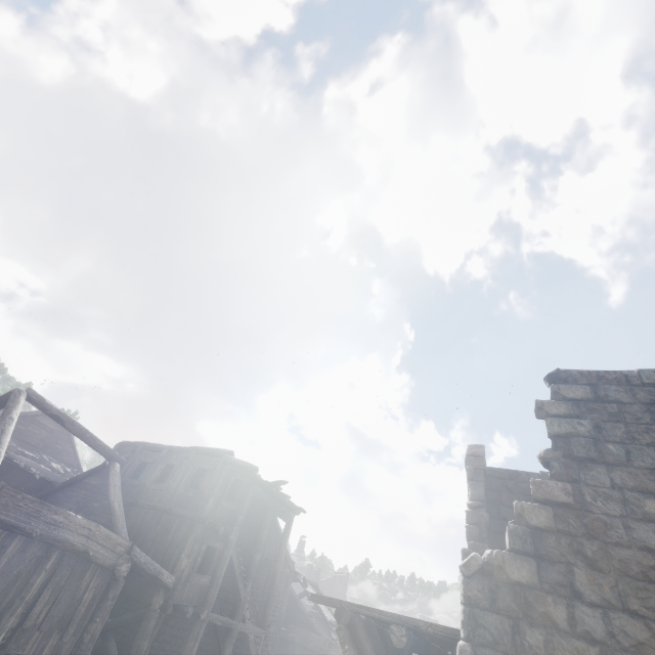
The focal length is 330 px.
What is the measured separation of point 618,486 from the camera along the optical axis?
5.41 meters

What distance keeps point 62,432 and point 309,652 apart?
23495 millimetres

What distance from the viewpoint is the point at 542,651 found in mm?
4449

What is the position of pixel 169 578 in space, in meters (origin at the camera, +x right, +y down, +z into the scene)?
(-5.68, 9.02, 11.76)

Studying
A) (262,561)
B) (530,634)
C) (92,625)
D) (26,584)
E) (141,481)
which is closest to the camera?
(530,634)

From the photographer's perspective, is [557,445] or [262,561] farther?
[262,561]

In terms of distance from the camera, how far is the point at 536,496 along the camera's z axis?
562 cm

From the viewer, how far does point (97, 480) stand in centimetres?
1421

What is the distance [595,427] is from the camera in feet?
20.1

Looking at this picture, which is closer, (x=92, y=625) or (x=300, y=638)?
(x=92, y=625)

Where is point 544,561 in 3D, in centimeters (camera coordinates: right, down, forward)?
(336, 362, 507)

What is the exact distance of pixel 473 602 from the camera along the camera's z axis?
5.01 meters

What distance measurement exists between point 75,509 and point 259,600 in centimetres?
1210

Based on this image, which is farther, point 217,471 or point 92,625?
point 217,471

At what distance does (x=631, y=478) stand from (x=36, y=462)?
3023cm

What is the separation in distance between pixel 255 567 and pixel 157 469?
6.97 m

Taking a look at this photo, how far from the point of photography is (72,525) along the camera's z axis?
31.4 feet

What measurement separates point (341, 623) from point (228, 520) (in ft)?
38.1

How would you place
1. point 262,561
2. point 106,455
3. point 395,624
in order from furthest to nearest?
point 262,561, point 106,455, point 395,624

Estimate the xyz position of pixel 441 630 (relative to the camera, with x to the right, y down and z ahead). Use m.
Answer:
(1.81, 4.80, 5.18)

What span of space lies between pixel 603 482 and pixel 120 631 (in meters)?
18.9

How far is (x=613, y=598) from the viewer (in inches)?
180

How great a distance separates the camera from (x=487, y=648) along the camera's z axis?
463 centimetres
